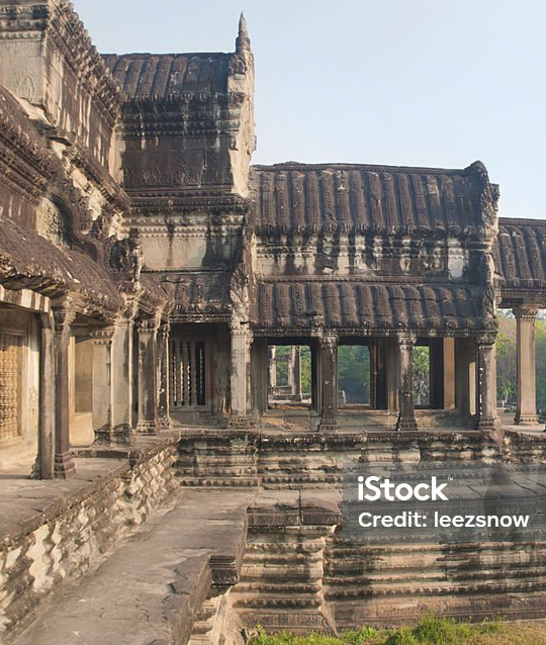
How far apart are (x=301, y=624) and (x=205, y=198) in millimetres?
8306

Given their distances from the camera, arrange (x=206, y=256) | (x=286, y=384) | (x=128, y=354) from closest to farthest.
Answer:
(x=128, y=354), (x=206, y=256), (x=286, y=384)

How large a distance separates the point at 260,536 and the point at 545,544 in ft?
13.5

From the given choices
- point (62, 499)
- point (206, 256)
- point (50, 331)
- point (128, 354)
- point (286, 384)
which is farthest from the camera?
point (286, 384)

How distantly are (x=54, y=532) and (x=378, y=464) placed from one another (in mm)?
8028

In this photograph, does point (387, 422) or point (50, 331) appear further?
point (387, 422)

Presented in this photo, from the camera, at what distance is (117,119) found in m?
14.7

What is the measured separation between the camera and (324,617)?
30.4 ft

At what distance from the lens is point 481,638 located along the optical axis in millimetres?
8905

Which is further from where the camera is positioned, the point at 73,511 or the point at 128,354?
the point at 128,354

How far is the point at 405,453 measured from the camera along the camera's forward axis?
13453 mm

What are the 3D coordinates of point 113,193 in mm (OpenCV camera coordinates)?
(-2770, -2255, 13087)

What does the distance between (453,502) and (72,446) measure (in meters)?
5.45

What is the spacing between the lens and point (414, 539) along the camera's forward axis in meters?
10.0

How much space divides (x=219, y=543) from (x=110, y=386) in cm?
282

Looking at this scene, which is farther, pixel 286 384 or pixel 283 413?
pixel 286 384

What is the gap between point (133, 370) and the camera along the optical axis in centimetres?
1281

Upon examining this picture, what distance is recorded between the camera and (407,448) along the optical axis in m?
13.5

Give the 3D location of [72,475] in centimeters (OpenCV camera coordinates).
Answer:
(-205, 157, 769)

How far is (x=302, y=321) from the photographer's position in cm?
1390

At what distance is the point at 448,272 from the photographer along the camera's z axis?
48.7ft

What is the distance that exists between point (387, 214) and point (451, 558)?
7.51 metres

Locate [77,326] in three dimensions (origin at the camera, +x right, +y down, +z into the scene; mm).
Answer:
(-2530, 46, 9737)
